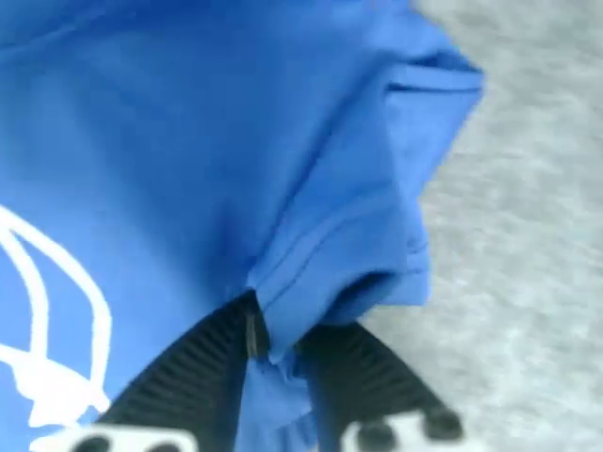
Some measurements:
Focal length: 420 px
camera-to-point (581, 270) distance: 14 centimetres.
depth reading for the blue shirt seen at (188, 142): 12 centimetres.
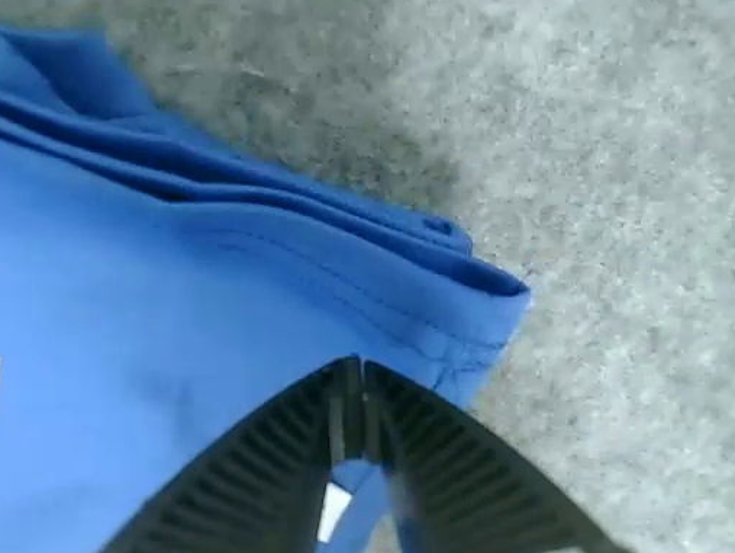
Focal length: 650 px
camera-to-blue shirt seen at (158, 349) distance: 16 centimetres.
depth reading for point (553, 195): 15 centimetres.
